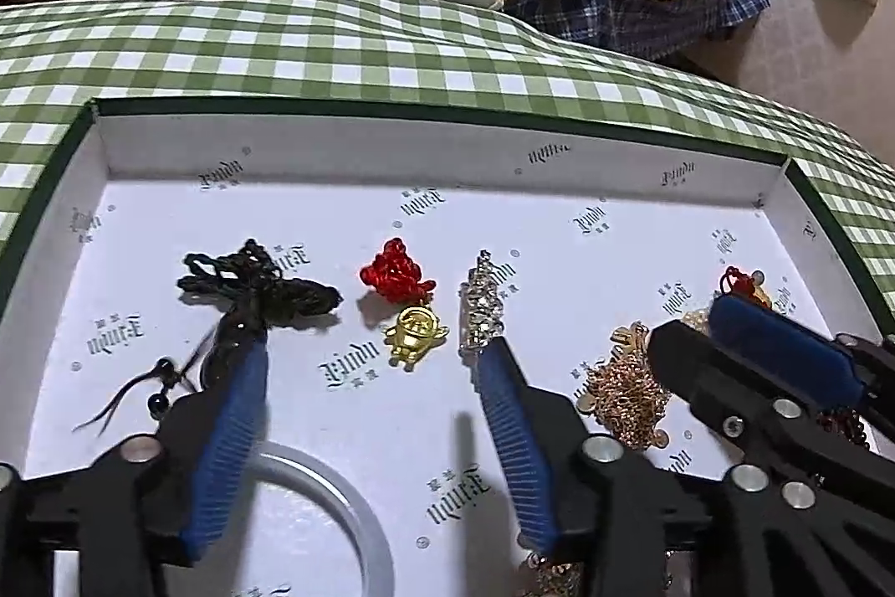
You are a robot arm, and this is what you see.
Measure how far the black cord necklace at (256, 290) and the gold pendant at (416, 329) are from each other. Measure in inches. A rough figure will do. Around 2 inches.
